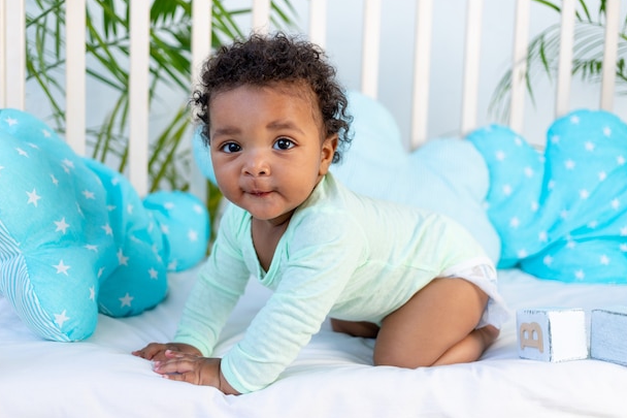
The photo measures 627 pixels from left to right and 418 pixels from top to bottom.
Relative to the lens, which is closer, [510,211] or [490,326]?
[490,326]

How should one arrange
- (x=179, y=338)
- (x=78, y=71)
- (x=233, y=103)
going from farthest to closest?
1. (x=78, y=71)
2. (x=179, y=338)
3. (x=233, y=103)

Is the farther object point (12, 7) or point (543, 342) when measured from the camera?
point (12, 7)

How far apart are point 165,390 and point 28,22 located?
96 cm

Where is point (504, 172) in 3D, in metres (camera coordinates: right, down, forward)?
(0.39, -0.07, 1.55)

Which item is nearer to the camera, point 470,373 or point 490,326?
point 470,373

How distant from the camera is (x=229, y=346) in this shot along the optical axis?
1055 millimetres

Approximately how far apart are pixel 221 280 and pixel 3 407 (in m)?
0.33

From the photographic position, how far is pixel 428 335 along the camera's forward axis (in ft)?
3.28

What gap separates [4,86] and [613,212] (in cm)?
117

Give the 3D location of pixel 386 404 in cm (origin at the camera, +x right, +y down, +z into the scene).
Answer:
(8, 21, 83)

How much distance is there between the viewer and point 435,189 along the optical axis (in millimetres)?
1493

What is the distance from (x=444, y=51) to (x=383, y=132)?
2.60 ft

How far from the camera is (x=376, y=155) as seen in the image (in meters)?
1.51

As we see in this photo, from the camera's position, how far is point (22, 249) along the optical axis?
102cm

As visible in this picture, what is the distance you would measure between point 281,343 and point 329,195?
20cm

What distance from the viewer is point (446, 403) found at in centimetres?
84

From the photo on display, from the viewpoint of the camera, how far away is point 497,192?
1546 mm

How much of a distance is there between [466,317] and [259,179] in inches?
14.6

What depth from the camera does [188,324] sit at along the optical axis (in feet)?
3.35

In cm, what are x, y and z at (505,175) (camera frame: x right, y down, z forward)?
(39, -7, 155)

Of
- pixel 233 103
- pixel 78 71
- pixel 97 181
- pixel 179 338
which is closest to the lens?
pixel 233 103

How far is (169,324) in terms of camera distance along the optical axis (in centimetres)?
116
